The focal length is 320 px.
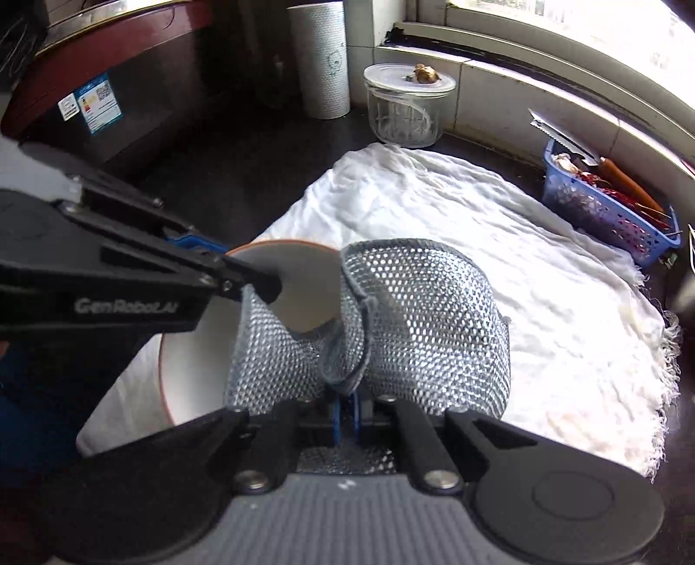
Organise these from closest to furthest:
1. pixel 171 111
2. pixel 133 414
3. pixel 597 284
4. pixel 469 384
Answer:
pixel 469 384 → pixel 133 414 → pixel 597 284 → pixel 171 111

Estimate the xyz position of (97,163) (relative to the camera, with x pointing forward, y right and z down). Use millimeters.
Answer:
(269, -293, -169)

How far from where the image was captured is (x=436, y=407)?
0.09 m

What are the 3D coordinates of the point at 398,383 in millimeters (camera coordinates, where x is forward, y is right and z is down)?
(99, 16, 24)

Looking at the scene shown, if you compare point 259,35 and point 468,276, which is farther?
point 259,35

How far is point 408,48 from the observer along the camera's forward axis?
32.3 cm

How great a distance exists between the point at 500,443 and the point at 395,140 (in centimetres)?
33.8

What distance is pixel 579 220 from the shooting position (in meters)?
0.24

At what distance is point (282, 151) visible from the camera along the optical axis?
34.6 centimetres

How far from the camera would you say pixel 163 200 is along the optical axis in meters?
0.31

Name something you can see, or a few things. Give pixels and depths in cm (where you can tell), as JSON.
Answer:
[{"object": "silver mesh scrubber", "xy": [416, 321]}, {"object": "dark desk", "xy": [226, 165], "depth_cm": 34.0}, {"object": "bowl", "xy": [300, 286], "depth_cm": 13.0}, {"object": "white cloth", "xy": [456, 243]}]

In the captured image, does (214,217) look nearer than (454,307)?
No

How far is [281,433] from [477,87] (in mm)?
400

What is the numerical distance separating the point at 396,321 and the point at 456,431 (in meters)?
0.04

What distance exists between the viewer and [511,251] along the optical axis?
0.24 m

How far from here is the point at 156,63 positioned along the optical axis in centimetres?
25.5

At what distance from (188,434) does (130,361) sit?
185mm

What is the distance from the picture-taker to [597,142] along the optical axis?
9.41 inches
